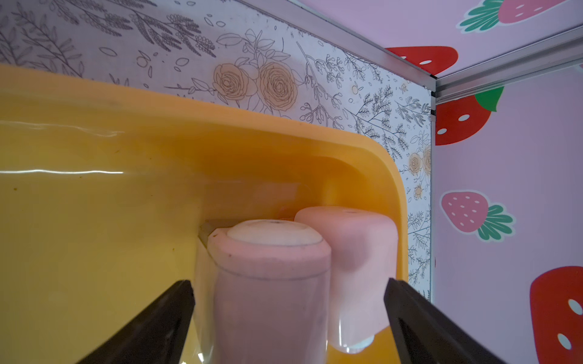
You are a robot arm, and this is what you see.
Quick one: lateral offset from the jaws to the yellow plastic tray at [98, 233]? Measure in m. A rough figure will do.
Left 0.11 m
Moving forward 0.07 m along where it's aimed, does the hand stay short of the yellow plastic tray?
No
